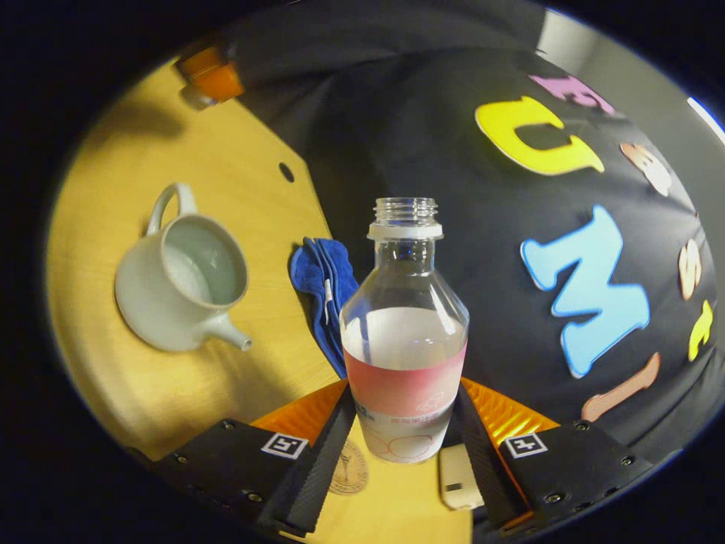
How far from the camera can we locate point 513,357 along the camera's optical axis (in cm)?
40.0

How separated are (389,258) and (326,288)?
0.743 feet

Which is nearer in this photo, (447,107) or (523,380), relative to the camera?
(523,380)

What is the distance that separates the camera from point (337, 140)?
623 mm

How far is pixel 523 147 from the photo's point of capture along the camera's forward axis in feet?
1.450

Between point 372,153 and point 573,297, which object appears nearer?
point 573,297

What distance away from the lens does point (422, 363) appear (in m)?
0.082

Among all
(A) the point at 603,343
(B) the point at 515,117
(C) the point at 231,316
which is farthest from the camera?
(B) the point at 515,117

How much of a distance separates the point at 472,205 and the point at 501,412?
494 millimetres

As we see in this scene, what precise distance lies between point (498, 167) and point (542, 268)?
0.956 feet

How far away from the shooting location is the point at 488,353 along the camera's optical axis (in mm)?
421

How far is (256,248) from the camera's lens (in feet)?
0.926

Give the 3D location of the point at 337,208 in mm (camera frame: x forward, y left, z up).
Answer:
(585, 67, 179)

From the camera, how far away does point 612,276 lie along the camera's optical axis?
1.103 ft

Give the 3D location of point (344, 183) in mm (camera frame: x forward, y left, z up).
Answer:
(590, 53, 259)

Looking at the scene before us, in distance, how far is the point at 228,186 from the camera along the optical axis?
0.284 m

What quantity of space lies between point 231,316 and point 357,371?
0.500 feet

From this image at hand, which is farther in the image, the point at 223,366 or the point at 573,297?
the point at 573,297

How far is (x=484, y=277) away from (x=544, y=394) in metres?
0.342

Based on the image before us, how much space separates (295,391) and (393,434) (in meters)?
0.137

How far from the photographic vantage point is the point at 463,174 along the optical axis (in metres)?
0.484

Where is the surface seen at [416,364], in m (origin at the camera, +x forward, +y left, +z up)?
(0.082, -0.019, -0.039)

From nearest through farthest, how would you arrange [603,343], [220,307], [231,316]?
[220,307], [231,316], [603,343]
